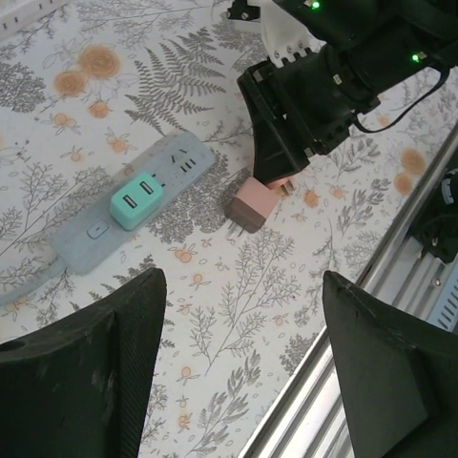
**Question:** Would the teal plug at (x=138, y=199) be on the right or left hand side of a person looking over the camera's shoulder?
**Answer:** left

**Question:** Which side of the frame, left or right, is free of the teal plug?
**Answer:** right

**Question:** If you push the power strip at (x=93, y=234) toward the centre of the photo, on which side of it are you, right or left?
**Answer:** left

**Question:** To tow the power strip further from the centre of the photo, which side of it should the rope be tied to, right or left?
**Answer:** left

